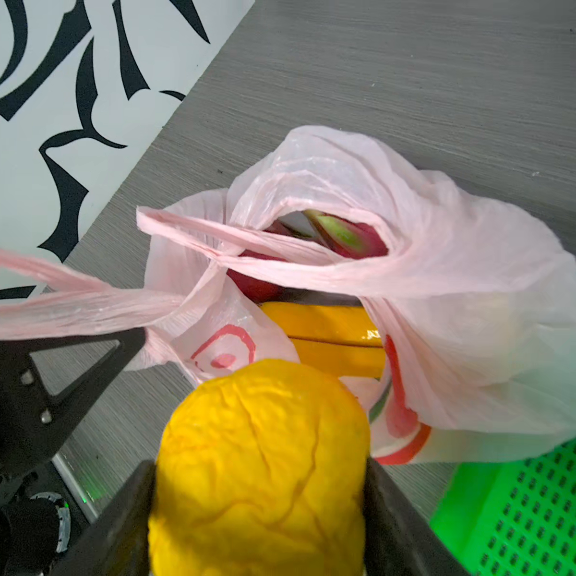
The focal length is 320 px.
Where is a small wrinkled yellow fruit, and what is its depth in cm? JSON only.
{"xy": [266, 438], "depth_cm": 8.1}
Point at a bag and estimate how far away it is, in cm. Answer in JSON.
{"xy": [490, 318], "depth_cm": 13.9}
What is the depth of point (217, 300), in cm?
21.1
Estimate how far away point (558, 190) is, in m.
0.288
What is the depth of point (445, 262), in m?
0.128
